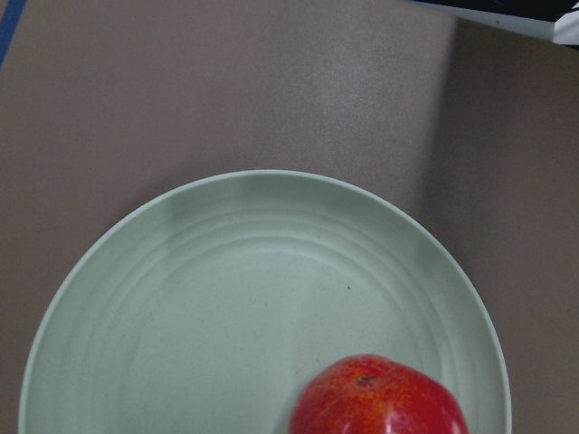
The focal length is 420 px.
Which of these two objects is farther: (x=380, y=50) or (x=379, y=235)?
(x=380, y=50)

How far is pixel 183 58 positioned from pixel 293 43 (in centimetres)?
6.6

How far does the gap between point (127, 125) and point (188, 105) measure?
1.45 inches

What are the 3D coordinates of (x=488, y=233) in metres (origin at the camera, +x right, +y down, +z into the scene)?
(0.114, 0.010, 0.240)

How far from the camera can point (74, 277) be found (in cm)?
19.7

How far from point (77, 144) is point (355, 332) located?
0.187 metres

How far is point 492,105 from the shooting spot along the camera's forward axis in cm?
25.1

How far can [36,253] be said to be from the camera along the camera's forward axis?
228mm

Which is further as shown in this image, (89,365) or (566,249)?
(566,249)

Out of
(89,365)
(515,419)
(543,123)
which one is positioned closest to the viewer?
(89,365)

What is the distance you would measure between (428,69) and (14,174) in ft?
0.813

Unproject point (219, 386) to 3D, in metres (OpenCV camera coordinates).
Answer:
(-0.036, 0.088, 0.215)

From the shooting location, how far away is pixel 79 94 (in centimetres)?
24.1

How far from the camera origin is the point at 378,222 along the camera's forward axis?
21.9 centimetres

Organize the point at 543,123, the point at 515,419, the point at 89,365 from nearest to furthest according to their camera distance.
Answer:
the point at 89,365 < the point at 515,419 < the point at 543,123

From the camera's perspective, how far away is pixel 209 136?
0.241m

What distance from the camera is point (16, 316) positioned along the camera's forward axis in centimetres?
22.4

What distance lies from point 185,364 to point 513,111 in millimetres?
237

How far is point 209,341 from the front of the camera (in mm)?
218

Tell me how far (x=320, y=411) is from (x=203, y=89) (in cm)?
18.3

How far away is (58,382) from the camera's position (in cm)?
19.8

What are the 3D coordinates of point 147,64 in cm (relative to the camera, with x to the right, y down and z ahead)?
(-8.4, -8.9, 24.5)
